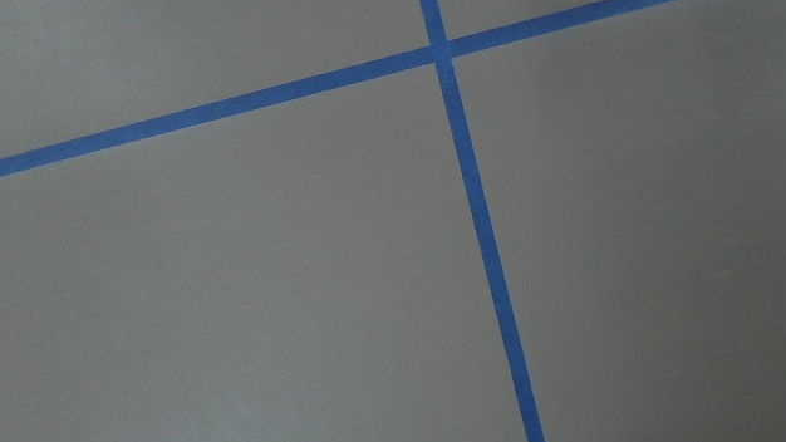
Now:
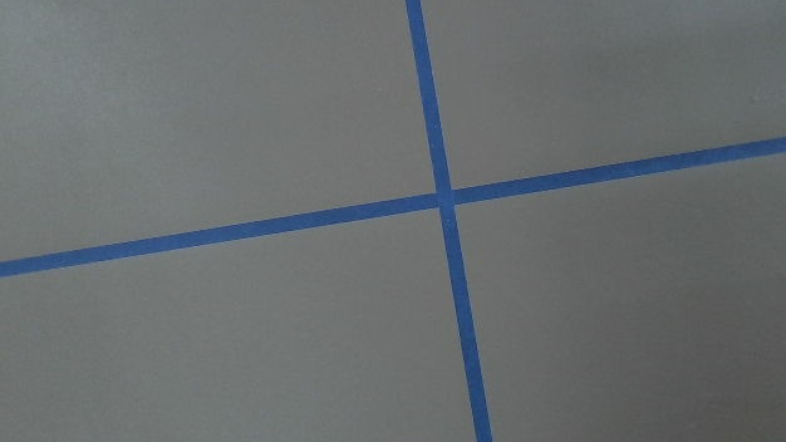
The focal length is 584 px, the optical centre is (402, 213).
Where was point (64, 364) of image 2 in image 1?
[40, 277]
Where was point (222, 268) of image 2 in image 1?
[199, 154]
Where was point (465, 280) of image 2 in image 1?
[470, 142]
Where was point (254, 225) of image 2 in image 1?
[228, 103]
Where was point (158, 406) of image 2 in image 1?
[151, 310]
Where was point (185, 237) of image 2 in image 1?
[152, 125]
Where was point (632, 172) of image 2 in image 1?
[648, 2]
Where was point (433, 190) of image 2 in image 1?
[427, 43]
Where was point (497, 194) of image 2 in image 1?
[499, 40]
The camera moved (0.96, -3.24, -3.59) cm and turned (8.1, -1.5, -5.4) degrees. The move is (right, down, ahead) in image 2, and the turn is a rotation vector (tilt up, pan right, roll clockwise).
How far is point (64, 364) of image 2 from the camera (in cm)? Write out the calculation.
Match in image 1: (40, 277)
Lens distortion: small
With the camera's turn undone = (40, 277) rotated by (-8.1, 1.5, 5.4) degrees = (45, 326)
Parallax in y = 326 - 364 = -38 px
Pixels from centre = 326 - 213 = 113 px
Depth = (focal length × move down - pixels from centre × move ahead) / parallax = (584 × (-3.24) - 113 × (-3.59)) / (-38) = (-1892.16 - (-405.67)) / (-38) = -1486.49 / (-38) = 39.1 cm
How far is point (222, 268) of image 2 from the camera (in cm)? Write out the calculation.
Match in image 1: (199, 154)
Lens distortion: small
With the camera's turn undone = (199, 154) rotated by (-8.1, 1.5, 5.4) degrees = (220, 219)
Parallax in y = 219 - 268 = -49 px
Pixels from centre = 219 - 213 = 6 px
Depth = (focal length × move down - pixels from centre × move ahead) / parallax = (584 × (-3.24) - 6 × (-3.59)) / (-49) = (-1892.16 - (-21.54)) / (-49) = -1870.62 / (-49) = 38.2 cm
